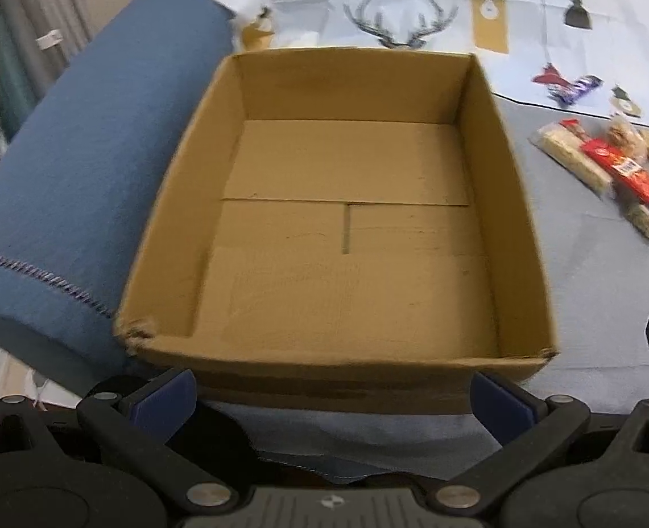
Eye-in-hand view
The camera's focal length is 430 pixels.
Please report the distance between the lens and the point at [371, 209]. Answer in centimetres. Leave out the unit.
41.7
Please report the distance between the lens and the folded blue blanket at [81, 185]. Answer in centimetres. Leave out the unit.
30.6
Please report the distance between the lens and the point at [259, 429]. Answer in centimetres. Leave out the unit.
35.7
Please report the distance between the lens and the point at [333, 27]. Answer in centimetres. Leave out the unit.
62.7
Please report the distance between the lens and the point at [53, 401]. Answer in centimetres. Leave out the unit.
78.4
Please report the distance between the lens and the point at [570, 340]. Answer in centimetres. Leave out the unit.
34.8
